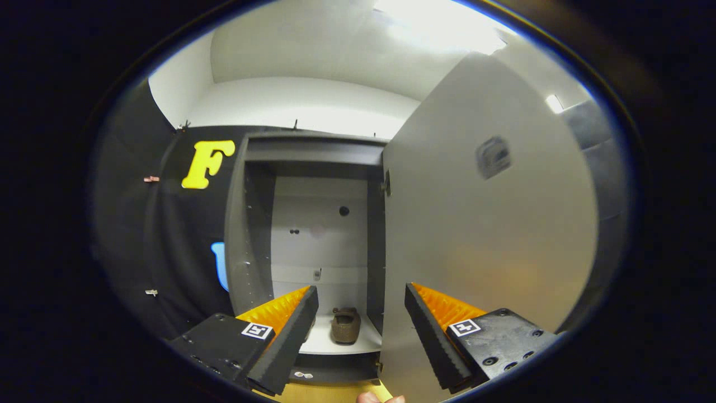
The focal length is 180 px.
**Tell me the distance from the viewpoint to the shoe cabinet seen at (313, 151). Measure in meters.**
The depth is 0.358 m.

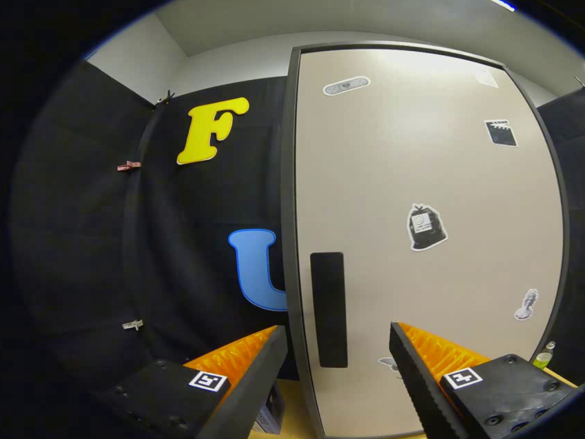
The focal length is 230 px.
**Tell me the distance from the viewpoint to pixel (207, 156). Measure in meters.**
The depth is 0.754 m.

